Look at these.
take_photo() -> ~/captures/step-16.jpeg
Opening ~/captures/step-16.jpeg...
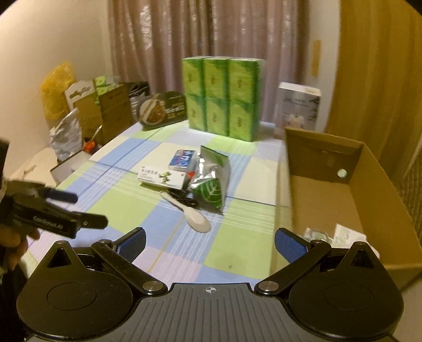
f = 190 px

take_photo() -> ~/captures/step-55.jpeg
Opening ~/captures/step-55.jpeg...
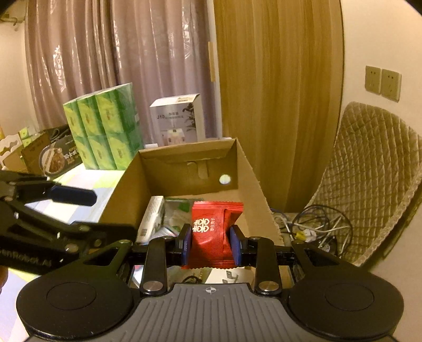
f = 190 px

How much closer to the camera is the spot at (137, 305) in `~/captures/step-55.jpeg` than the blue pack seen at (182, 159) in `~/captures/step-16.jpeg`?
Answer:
43.1cm
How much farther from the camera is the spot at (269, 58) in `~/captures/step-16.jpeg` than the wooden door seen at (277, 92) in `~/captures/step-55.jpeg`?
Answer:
57.3cm
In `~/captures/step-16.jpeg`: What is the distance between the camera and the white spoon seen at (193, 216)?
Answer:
35.6cm
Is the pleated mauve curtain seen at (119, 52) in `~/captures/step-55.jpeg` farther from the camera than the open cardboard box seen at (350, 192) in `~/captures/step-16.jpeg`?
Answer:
yes
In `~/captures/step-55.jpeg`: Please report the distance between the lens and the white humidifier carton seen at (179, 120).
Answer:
53.8cm
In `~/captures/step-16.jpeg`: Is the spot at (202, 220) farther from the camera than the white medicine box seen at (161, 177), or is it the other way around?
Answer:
the white medicine box seen at (161, 177)
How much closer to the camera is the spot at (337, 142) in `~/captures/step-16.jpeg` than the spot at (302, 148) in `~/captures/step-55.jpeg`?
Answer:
37.2cm
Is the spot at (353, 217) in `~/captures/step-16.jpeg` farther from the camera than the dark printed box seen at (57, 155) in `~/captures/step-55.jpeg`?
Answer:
no
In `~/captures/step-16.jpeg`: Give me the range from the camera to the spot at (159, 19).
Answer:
119.9cm
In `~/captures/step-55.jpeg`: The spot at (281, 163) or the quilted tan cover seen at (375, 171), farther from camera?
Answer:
the spot at (281, 163)
